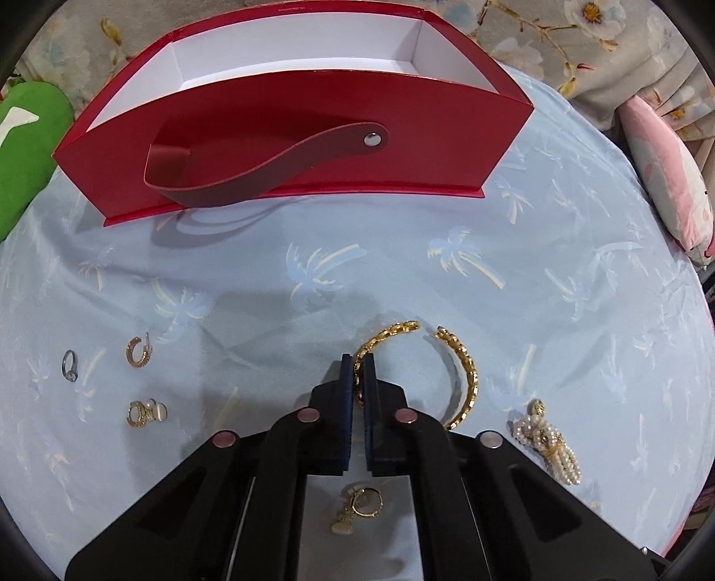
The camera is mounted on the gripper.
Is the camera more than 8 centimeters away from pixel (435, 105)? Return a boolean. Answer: True
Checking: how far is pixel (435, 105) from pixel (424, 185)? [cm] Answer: 7.1 centimeters.
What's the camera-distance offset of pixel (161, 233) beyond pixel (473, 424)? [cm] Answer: 3.8 centimeters.
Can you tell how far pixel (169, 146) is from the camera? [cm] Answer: 11.3 centimeters.
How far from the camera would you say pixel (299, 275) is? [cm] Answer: 14.9 centimeters.
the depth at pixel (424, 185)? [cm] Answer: 18.6 centimeters.
